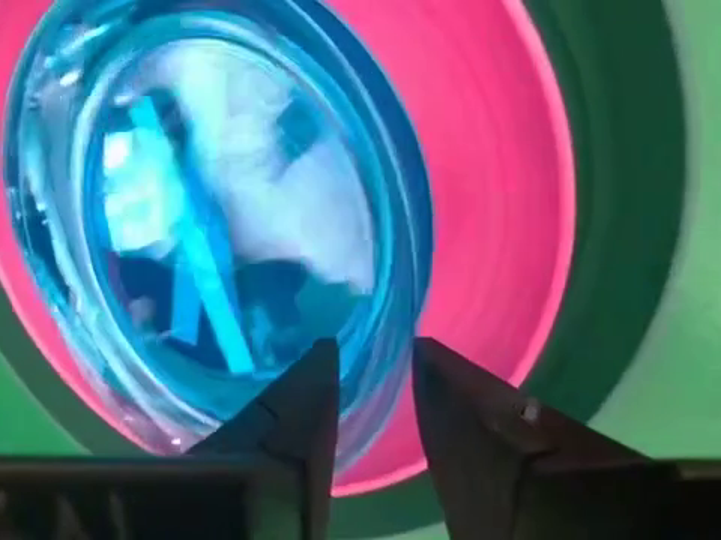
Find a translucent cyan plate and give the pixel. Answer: (x=205, y=210)
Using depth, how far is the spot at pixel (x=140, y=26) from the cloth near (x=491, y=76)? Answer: not in frame
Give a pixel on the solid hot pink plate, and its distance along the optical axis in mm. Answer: (x=503, y=225), 136 mm
